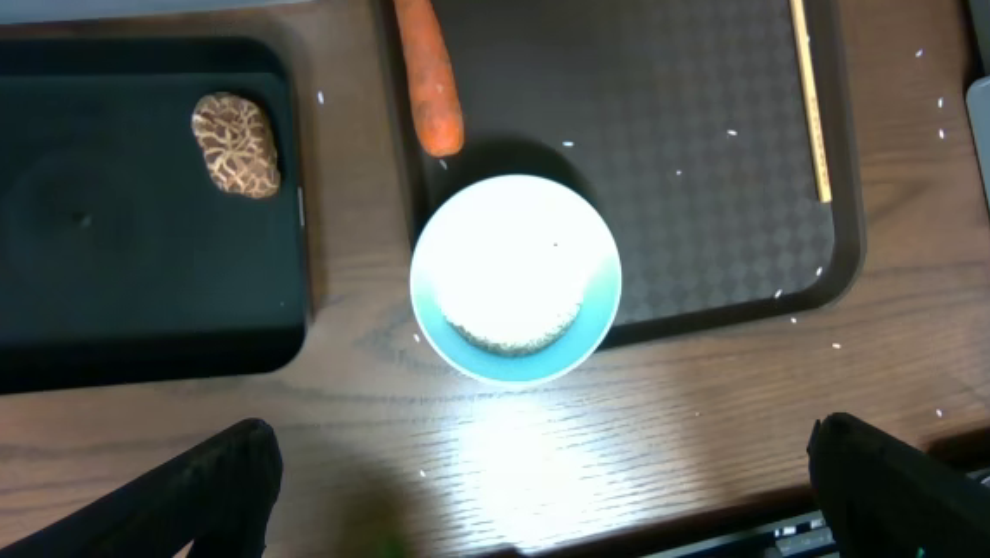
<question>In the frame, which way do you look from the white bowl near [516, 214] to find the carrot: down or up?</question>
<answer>up</answer>
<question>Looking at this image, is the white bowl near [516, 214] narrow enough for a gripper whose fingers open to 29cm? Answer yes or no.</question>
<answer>yes</answer>
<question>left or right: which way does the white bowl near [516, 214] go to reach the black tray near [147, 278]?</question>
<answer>left</answer>
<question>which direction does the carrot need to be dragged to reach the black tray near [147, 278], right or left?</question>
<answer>left</answer>
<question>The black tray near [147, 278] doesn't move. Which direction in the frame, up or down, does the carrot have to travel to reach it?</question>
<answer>down</answer>
